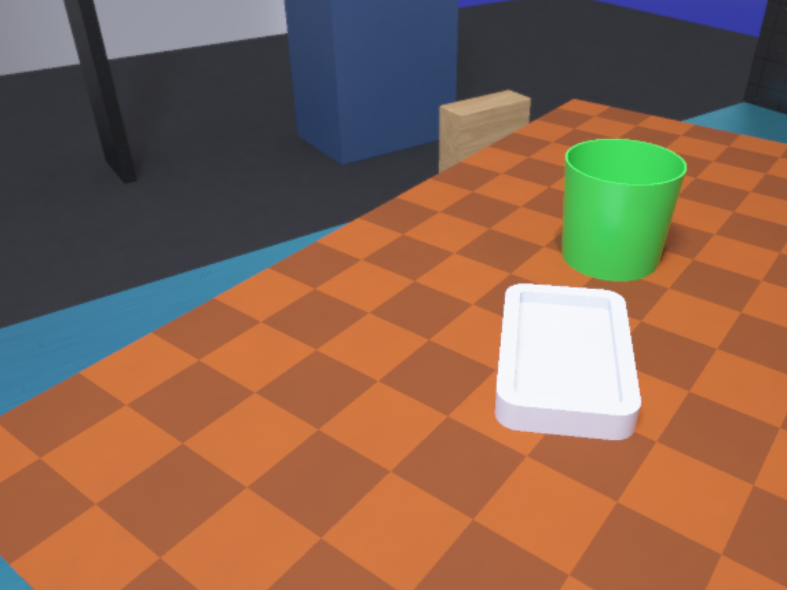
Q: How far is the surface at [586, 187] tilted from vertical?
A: 4 degrees
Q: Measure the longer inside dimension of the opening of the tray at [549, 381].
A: 3.7 inches
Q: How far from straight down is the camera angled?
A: 57 degrees
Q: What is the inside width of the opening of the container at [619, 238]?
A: 2.9 inches
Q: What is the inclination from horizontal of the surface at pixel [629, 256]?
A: 86 degrees
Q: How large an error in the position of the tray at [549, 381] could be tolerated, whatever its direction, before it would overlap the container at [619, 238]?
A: 1.5 inches
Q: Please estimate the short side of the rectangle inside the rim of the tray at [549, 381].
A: 2.1 inches
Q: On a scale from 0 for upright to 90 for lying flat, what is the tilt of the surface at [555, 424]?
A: 0 degrees
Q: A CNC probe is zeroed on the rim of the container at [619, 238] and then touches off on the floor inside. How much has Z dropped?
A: 2.7 inches
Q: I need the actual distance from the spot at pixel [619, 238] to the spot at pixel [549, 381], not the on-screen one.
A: 5.0 inches
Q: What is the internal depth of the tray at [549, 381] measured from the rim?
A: 0.3 inches
